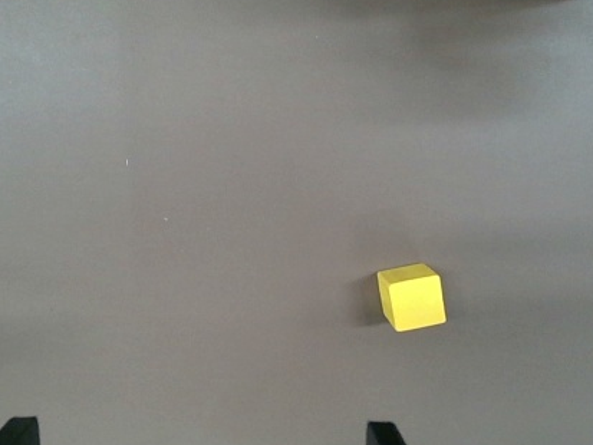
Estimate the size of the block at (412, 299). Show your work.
Actual size: about 6.2 cm
Edge pixels: (406, 266), (418, 328)
Size in pixels = sqrt((418 - 406)^2 + (328 - 266)^2) = 63 px
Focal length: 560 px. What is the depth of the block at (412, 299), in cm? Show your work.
Depth = focal length * actual size / size in pixels = 560 * 6.2 / 63 = 55.1 cm
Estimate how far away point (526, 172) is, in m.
0.549
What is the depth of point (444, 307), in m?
0.578
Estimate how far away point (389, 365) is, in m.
0.591
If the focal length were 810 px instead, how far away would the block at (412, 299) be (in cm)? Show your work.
Depth = focal length * actual size / size in pixels = 810 * 6.2 / 63 = 79.7 cm
